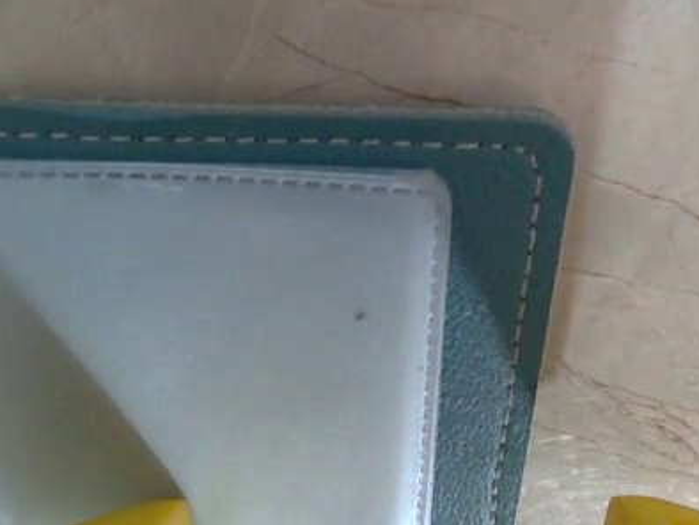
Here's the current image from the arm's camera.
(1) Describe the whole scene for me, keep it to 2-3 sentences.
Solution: A teal, leather-like item with a rounded corner and pale stitching lies on a beige surface with brownish veins. A cloudy, see-through sleeve with its own edge stitching sits on top of it, with a small dark speck on it. Two yellow gripper tips poke in at the bottom edge, and a shadow falls across the lower left.
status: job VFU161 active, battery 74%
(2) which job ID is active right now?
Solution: VFU161
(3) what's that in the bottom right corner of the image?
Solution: A yellow gripper fingertip
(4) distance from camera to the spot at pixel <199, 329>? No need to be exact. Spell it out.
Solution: Eighty-two millimetres
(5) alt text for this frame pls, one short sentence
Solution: Close-up of the corner of a stitched teal cover with a translucent sleeve, on a beige veined surface.
